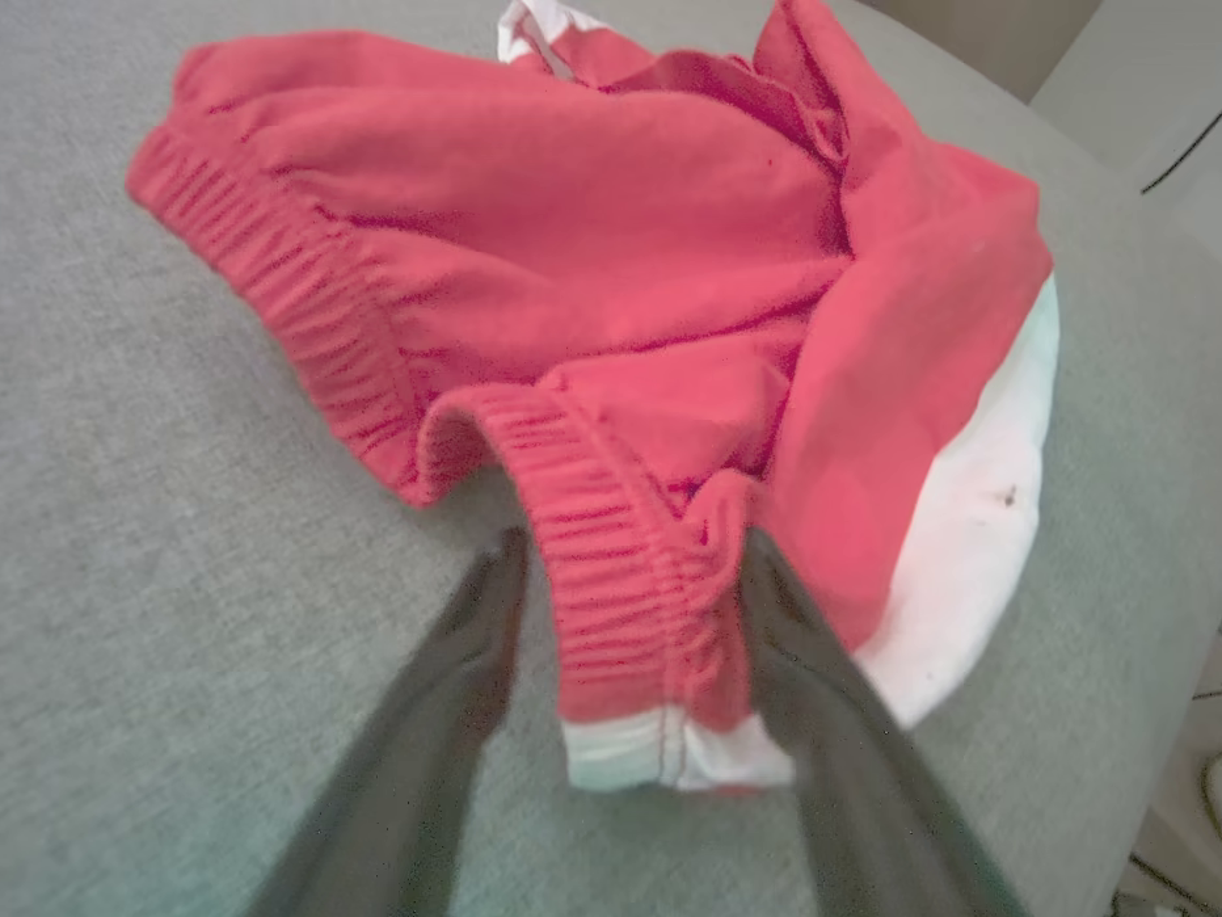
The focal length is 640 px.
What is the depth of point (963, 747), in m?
0.157
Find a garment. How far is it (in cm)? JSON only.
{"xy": [624, 270], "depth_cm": 16.3}
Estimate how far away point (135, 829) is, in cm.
9.4
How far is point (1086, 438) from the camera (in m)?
0.236
